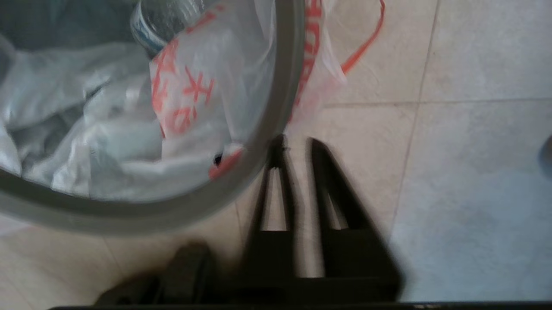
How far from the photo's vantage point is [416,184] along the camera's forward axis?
49.6 cm

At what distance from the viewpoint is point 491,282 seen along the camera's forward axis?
623mm

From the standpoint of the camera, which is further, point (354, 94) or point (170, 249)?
point (170, 249)

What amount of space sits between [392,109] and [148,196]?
374mm

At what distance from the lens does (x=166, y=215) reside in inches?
6.43

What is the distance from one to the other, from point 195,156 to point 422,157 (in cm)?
42.4

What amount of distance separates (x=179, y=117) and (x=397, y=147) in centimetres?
39.0

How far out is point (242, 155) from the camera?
0.482 ft

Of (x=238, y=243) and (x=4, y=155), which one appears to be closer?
(x=4, y=155)

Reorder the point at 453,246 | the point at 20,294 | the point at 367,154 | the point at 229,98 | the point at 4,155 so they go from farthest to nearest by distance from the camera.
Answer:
the point at 20,294
the point at 453,246
the point at 367,154
the point at 4,155
the point at 229,98

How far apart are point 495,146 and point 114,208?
53.8cm

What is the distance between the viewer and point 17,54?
200mm

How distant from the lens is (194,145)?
0.521 feet

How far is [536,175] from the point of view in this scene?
0.476 m

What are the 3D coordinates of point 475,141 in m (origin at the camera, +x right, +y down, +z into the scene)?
(0.320, -0.023, 0.448)

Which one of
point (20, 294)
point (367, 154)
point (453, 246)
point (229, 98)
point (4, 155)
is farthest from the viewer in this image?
point (20, 294)

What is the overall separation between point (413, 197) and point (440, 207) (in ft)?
0.189

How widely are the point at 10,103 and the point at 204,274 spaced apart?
0.435 metres

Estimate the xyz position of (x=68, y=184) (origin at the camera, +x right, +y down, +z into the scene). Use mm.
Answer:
(-137, 19, 180)

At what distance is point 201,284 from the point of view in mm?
506

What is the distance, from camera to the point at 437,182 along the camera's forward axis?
49.3 centimetres

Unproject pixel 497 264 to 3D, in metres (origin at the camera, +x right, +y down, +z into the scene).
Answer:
(0.470, 0.234, 0.591)

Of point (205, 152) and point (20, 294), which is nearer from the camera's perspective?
point (205, 152)
